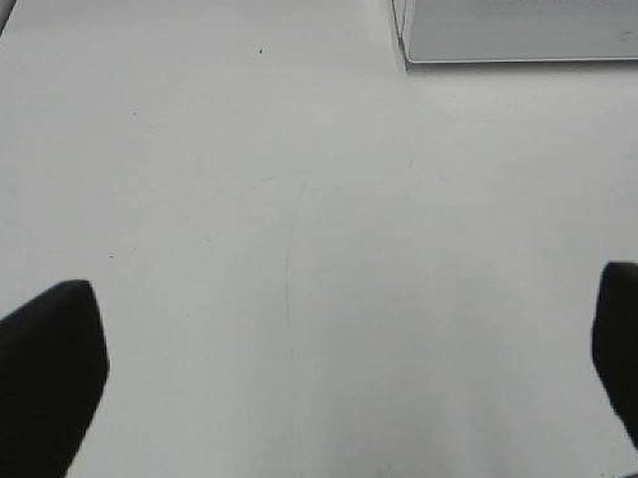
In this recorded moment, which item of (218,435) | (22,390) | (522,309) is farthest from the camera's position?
(522,309)

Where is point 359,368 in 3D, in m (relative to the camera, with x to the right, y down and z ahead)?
(0.025, 0.078, 0.387)

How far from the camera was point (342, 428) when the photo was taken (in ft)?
1.20

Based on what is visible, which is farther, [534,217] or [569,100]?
[569,100]

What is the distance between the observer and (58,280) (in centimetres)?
42.8

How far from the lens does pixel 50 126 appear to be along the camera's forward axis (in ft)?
1.67

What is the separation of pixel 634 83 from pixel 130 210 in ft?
1.40

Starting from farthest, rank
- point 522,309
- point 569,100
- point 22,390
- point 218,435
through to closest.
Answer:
point 569,100, point 522,309, point 218,435, point 22,390

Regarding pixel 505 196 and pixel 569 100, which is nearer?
pixel 505 196

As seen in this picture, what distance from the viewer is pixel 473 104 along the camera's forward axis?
1.691 feet

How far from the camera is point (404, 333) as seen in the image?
400 millimetres

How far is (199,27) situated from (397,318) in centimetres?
34.1

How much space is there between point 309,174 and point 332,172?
1.8cm

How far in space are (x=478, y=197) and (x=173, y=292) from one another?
0.738 feet

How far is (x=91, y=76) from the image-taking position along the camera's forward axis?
1.779 ft

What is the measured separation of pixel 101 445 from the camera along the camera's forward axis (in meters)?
0.37

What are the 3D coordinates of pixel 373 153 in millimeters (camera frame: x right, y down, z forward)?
(42, -67, 487)

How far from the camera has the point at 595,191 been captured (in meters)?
0.46

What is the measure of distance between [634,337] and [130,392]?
0.33 metres

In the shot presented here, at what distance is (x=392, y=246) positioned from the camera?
1.432 ft

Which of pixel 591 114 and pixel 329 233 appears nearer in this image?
pixel 329 233

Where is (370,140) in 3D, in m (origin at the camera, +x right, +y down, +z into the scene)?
(0.041, -0.078, 0.495)

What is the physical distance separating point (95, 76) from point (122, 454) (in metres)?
0.32
